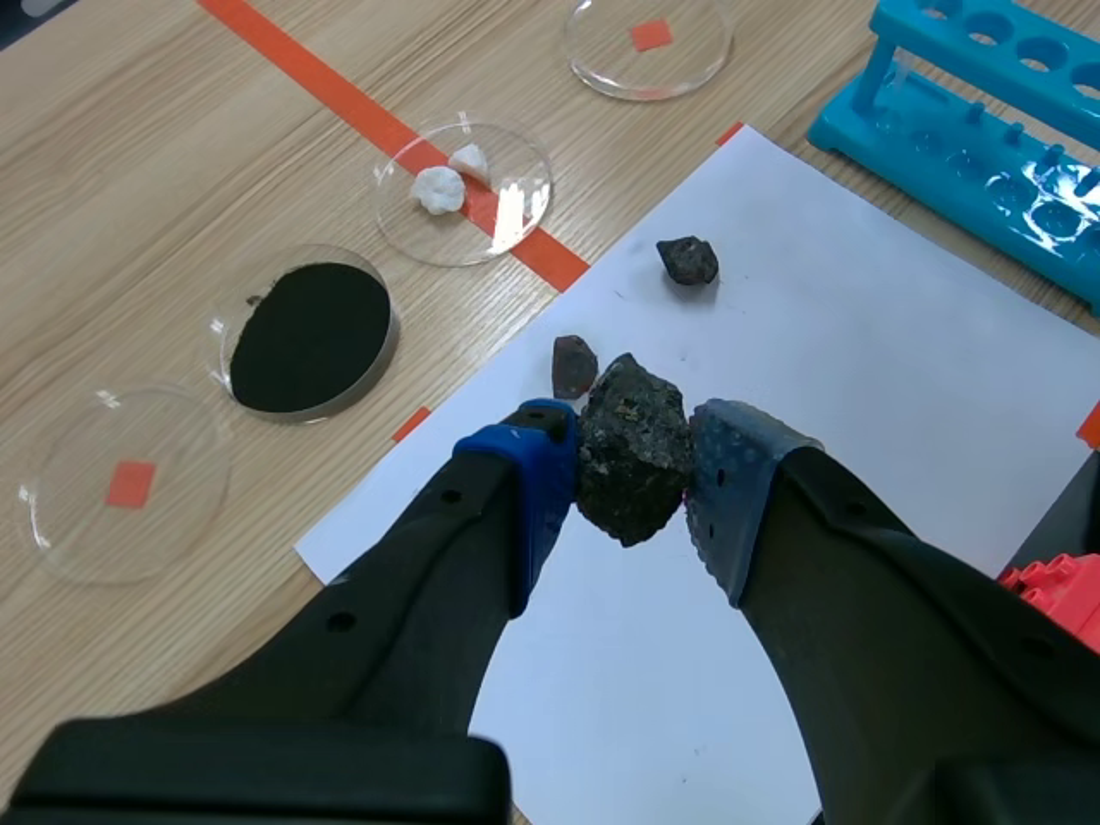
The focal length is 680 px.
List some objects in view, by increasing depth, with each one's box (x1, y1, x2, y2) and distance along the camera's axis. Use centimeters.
1. white paper sheet: [297, 129, 1100, 825]; 25.0 cm
2. petri dish: [21, 387, 230, 584]; 29.9 cm
3. red plastic part: [107, 461, 156, 509]; 29.9 cm
4. blue test tube rack: [810, 0, 1100, 315]; 30.2 cm
5. black powder: [229, 263, 390, 412]; 31.6 cm
6. petri dish: [206, 244, 399, 423]; 31.6 cm
7. white cotton ball: [411, 167, 466, 215]; 32.9 cm
8. petri dish: [375, 113, 553, 266]; 33.6 cm
9. white cotton ball: [449, 143, 490, 184]; 33.7 cm
10. petri dish: [565, 0, 732, 101]; 36.9 cm
11. red plastic part: [631, 19, 674, 53]; 37.4 cm

